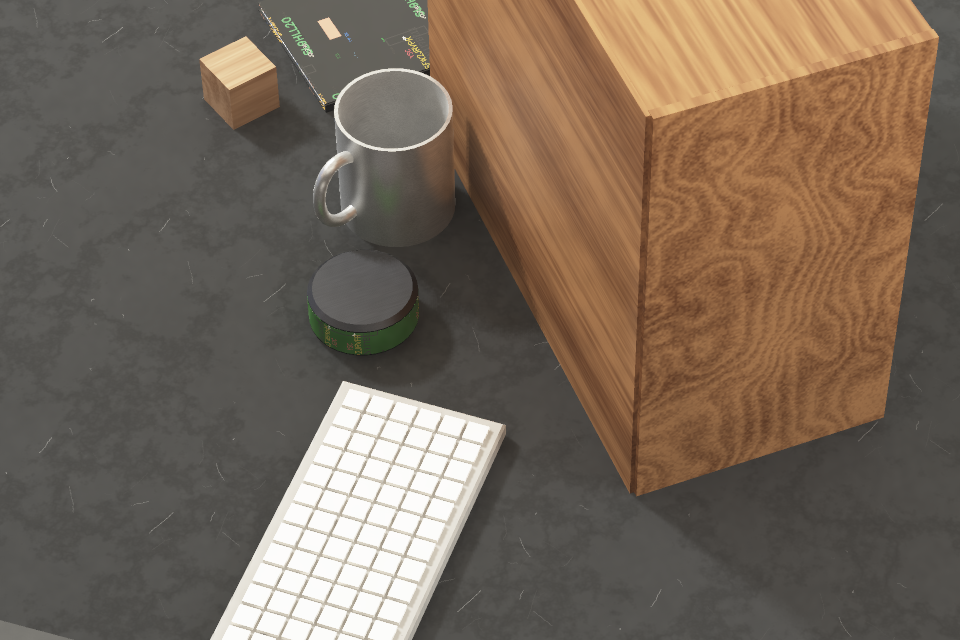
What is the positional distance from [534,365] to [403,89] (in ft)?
0.821

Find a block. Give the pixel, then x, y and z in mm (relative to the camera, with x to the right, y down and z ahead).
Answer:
(239, 82), at (-195, -192, 2314)

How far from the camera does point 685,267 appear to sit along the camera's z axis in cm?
191.5

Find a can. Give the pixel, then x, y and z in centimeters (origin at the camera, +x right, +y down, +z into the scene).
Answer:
[363,302], at (-8.8, -1.3, 216.7)

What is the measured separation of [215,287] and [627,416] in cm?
37.8

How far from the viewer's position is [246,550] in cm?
205.7

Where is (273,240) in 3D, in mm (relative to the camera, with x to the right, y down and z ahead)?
(-163, -63, 2259)

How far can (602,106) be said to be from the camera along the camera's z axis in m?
1.879

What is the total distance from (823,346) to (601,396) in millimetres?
167

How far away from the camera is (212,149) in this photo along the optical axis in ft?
7.636

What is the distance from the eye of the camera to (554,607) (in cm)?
202.0

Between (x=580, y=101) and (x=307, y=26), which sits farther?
(x=307, y=26)

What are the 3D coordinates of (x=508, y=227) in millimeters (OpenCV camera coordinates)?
(22, -71, 2200)

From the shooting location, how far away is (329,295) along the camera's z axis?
85.53 inches

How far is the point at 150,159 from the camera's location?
2321 millimetres

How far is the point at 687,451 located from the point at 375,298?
27.5 centimetres

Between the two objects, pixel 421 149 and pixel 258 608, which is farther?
pixel 421 149

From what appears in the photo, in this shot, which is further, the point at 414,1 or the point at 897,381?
the point at 414,1

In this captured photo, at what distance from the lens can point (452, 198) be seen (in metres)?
2.259
